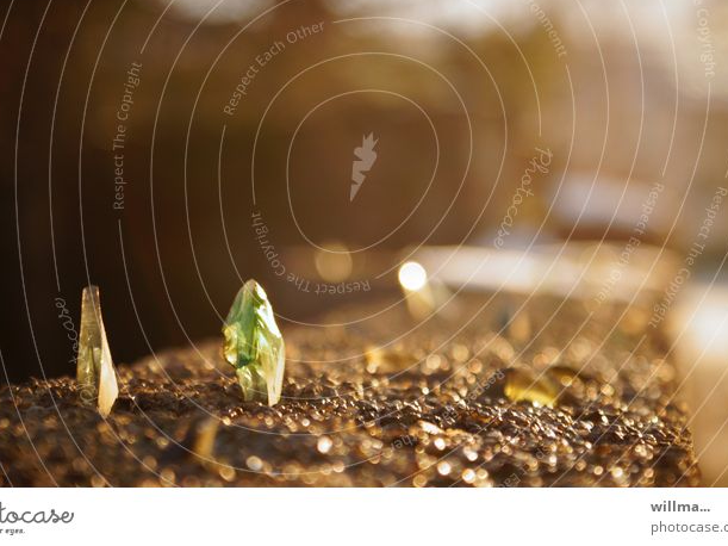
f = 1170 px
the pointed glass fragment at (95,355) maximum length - 0.04 m
